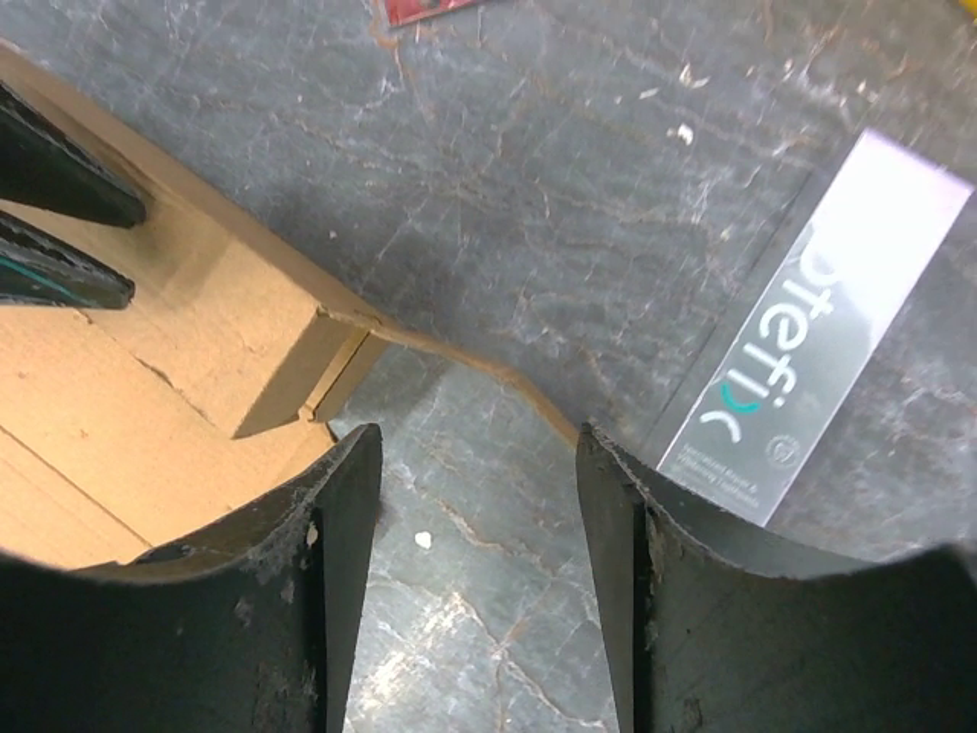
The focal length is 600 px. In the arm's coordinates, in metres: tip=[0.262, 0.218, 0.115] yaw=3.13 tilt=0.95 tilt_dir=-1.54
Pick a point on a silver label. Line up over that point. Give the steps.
Silver label: at (809, 351)
Going straight down, the gripper lands at: (493, 427)
Gap right in the image ≈ 0.112 m
Gap up in the image ≈ 0.026 m
Image right, in the arm's axes = (cos(yaw), sin(yaw)) = (cos(3.13), sin(3.13)) = (-1.000, 0.012)
Image up, in the arm's axes = (-sin(yaw), cos(yaw)) = (-0.012, -1.000)
Move = gap right * image right + gap up * image up = 0.112 * (-1.000, 0.012) + 0.026 * (-0.012, -1.000) = (-0.112, -0.025) m
Target = tip + move = (0.262, 0.218) + (-0.112, -0.025) = (0.150, 0.193) m
Length of the move = sqrt((-0.112)^2 + (-0.025)^2) = 0.115 m
Lined up to begin with (within 0.02 m)? 0.115 >= 0.02, so no
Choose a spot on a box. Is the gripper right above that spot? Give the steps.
Box: at (139, 384)
Going straight down, the gripper lands at: (493, 427)
Gap right in the image ≈ -0.155 m
Gap up in the image ≈ 0.020 m
Image right, in the arm's axes = (cos(yaw), sin(yaw)) = (cos(3.13), sin(3.13)) = (-1.000, 0.012)
Image up, in the arm's axes = (-sin(yaw), cos(yaw)) = (-0.012, -1.000)
Move = gap right * image right + gap up * image up = -0.155 * (-1.000, 0.012) + 0.020 * (-0.012, -1.000) = (0.155, -0.022) m
Target = tip + move = (0.262, 0.218) + (0.155, -0.022) = (0.417, 0.196) m
Length of the move = sqrt(0.155^2 + (-0.022)^2) = 0.157 m
Lined up (within 0.02 m)? 0.157 >= 0.02, so no
